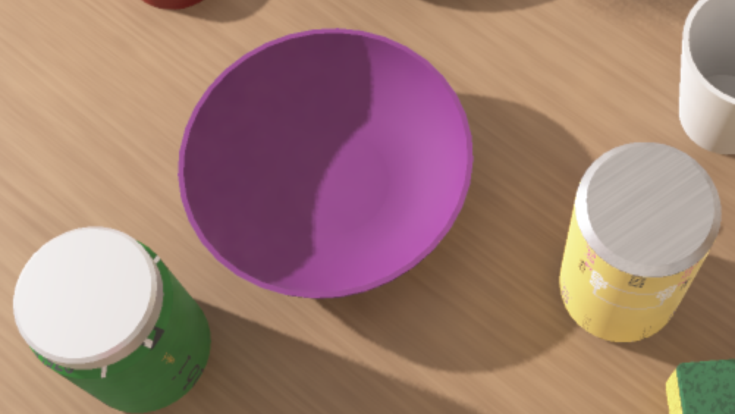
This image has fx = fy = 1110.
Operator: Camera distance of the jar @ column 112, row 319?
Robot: 51.3 centimeters
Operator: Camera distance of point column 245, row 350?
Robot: 61.1 centimeters
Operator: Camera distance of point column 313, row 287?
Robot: 59.7 centimeters
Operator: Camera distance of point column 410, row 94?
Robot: 63.8 centimeters
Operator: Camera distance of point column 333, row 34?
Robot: 63.3 centimeters
